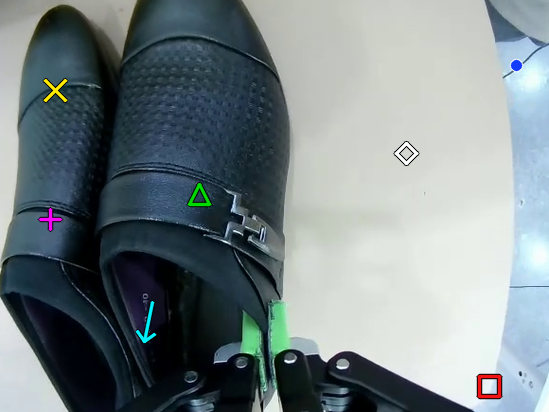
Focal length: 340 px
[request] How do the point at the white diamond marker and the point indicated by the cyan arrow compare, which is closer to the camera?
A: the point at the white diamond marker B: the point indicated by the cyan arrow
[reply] B: the point indicated by the cyan arrow
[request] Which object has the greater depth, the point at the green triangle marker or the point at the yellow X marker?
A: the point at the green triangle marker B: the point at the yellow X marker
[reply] B: the point at the yellow X marker
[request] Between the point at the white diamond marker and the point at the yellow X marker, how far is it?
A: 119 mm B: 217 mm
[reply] B: 217 mm
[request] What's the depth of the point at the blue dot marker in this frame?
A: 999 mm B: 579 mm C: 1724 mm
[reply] A: 999 mm
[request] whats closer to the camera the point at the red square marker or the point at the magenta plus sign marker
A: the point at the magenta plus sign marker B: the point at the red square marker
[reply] A: the point at the magenta plus sign marker
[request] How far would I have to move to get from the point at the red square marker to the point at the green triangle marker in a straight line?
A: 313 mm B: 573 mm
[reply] A: 313 mm
